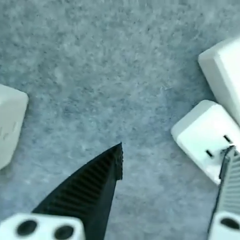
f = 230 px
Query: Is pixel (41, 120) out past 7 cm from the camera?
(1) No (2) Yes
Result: (2) Yes
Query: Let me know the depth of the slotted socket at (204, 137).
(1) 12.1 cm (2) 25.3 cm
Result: (1) 12.1 cm
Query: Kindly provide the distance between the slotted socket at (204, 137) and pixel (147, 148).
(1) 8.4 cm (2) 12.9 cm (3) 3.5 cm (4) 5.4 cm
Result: (3) 3.5 cm
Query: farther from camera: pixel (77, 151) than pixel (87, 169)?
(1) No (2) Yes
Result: (2) Yes
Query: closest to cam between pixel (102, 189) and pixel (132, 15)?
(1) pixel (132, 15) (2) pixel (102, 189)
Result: (2) pixel (102, 189)
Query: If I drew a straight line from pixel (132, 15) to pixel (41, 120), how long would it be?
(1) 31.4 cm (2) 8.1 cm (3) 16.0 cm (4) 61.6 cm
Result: (2) 8.1 cm
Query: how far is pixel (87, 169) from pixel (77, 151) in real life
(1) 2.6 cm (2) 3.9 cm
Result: (2) 3.9 cm
